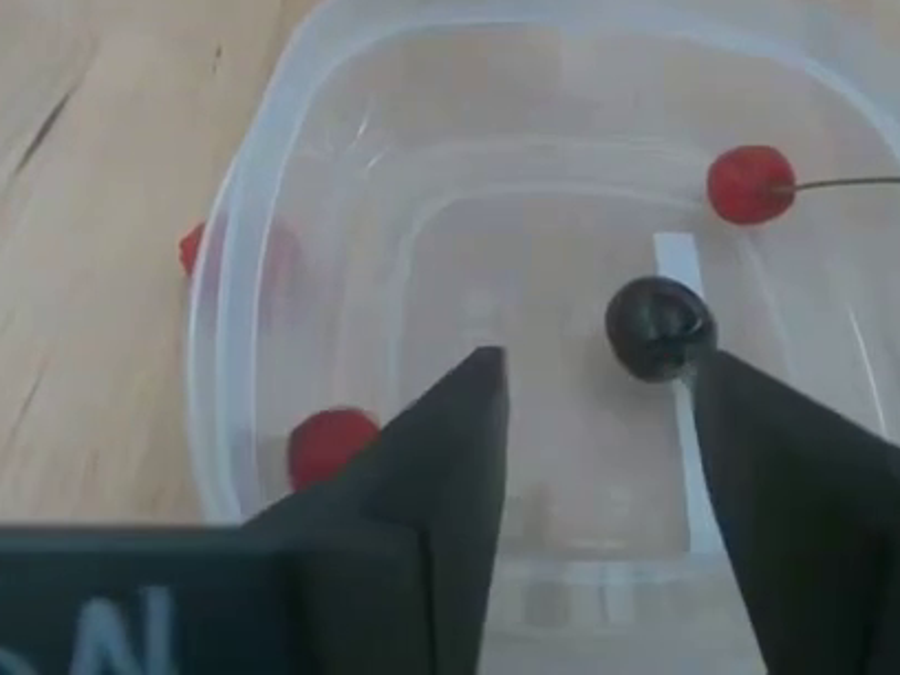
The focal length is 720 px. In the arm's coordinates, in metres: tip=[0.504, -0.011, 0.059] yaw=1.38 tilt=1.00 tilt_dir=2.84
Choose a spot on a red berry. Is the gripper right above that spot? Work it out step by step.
Red berry: pixel (751, 170)
Going straight down, the gripper lands at: (524, 524)
Error right in the image ≈ 0.060 m
Error up in the image ≈ 0.093 m
Image right, in the arm's axes = (cos(yaw), sin(yaw)) = (cos(1.38), sin(1.38)) = (0.190, 0.982)
Image up, in the arm's axes = (-sin(yaw), cos(yaw)) = (-0.982, 0.190)
Move = error right · image right + error up · image up = 0.060 · (0.190, 0.982) + 0.093 · (-0.982, 0.190) = (-0.080, 0.077) m
New position = tip + move = (0.504, -0.011) + (-0.080, 0.077) = (0.424, 0.066) m
Distance to move = √((-0.080)² + 0.077²) = 0.111 m
Lined up (within 0.02 m)? 0.111 ≥ 0.02, so no
